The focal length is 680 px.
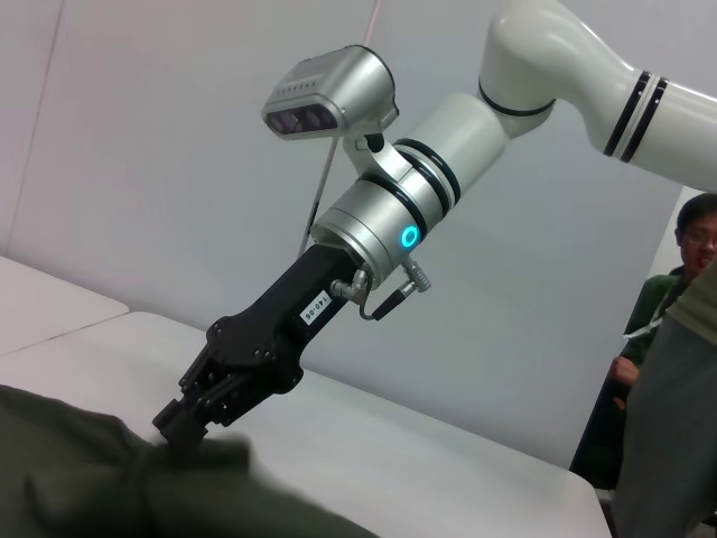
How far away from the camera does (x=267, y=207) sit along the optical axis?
0.83 m

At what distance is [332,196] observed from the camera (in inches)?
32.19

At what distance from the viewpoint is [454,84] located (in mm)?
771

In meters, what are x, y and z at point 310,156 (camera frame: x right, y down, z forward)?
(-0.048, -0.139, 0.815)

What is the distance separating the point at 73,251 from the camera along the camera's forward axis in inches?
35.25

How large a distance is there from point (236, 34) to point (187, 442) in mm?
515

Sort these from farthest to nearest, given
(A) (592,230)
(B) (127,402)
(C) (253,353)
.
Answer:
(A) (592,230), (B) (127,402), (C) (253,353)

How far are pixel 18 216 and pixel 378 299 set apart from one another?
0.49 m

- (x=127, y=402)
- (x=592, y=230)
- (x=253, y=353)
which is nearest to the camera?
(x=253, y=353)

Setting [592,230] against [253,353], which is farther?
[592,230]

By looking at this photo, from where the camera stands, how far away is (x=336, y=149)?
807 millimetres

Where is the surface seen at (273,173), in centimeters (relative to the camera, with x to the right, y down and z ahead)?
(-9.4, -12.1, 82.7)

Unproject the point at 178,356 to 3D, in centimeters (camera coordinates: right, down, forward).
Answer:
(-19.1, 9.3, 75.9)

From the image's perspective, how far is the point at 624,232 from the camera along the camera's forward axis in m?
0.76

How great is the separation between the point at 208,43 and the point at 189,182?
0.548ft

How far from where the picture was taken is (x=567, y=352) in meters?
0.79

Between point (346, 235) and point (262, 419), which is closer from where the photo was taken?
point (346, 235)

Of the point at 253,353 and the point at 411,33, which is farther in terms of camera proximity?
the point at 411,33

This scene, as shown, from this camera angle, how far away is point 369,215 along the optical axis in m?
0.48

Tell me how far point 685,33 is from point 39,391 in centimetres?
72.0

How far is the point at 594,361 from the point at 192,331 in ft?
1.58

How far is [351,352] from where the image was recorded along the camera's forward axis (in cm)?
83.9

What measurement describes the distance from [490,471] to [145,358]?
38.1 cm
